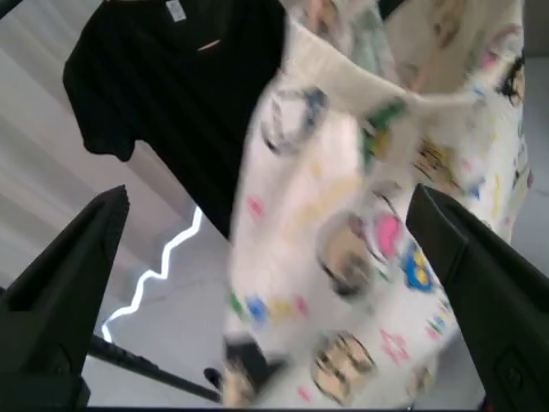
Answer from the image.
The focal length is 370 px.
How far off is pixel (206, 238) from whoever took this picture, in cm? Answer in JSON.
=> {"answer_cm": 155.8}
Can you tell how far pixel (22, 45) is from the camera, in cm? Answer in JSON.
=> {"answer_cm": 86.5}
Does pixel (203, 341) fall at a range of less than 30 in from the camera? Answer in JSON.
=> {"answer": false}
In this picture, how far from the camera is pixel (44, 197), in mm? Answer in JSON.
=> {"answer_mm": 1059}
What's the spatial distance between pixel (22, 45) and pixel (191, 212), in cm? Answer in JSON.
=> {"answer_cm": 89.0}
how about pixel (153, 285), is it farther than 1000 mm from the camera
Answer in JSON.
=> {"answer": true}
